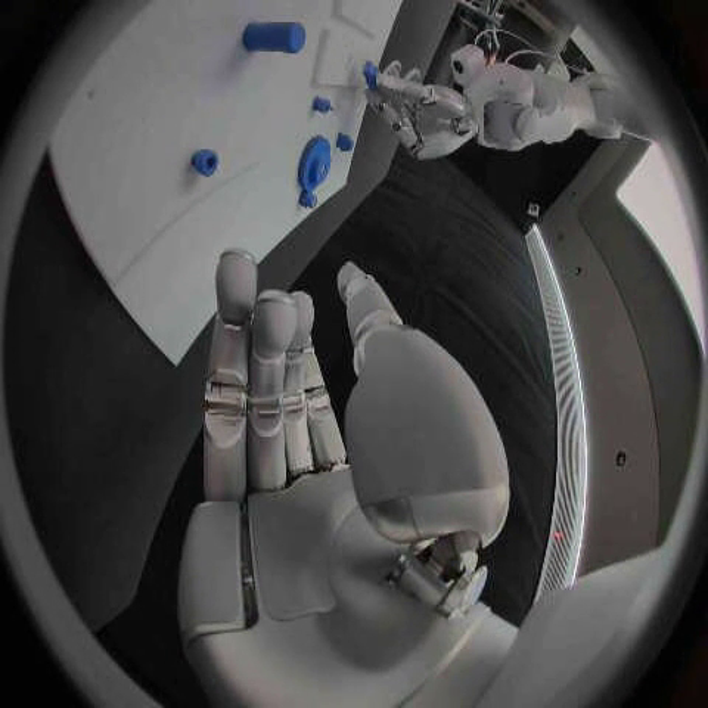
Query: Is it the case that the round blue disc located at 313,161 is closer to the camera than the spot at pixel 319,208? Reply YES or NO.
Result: YES
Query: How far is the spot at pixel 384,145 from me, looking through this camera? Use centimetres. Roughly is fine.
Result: It's about 44 cm away.
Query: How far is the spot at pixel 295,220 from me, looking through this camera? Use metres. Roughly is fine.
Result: Close to 0.26 m.
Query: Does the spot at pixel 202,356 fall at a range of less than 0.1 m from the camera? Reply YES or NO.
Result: NO
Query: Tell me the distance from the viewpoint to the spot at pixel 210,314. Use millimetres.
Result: I'd say 185 mm.
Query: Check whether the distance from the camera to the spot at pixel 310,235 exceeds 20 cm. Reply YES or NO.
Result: YES
